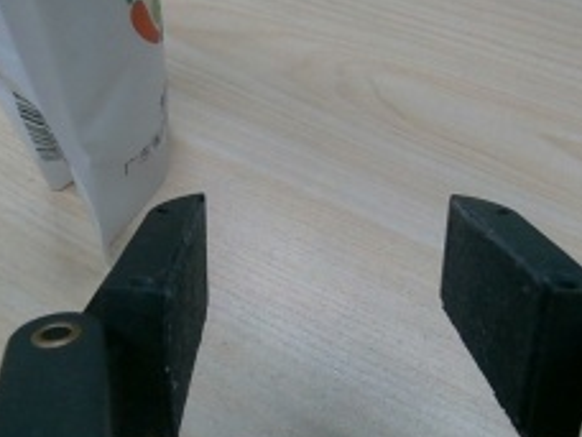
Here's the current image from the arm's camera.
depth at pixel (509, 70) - 223 millimetres
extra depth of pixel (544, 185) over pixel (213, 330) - 36 millimetres
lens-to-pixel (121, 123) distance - 143 millimetres
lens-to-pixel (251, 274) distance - 160 millimetres
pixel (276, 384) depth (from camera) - 140 millimetres
